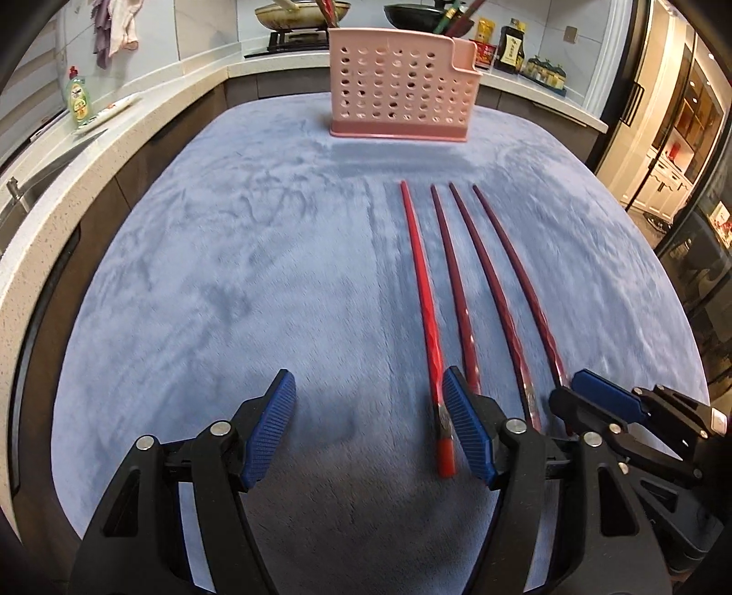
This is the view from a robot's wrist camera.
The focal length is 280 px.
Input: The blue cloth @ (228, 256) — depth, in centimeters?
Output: 19.2 centimeters
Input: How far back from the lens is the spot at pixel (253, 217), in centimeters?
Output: 21.7 centimeters
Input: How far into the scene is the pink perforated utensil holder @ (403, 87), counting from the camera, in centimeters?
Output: 25.7 centimeters
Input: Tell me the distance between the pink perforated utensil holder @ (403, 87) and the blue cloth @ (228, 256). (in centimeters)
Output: 26.4 centimeters
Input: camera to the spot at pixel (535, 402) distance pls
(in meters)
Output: 0.138 meters
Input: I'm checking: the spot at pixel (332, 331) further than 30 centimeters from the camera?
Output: nope
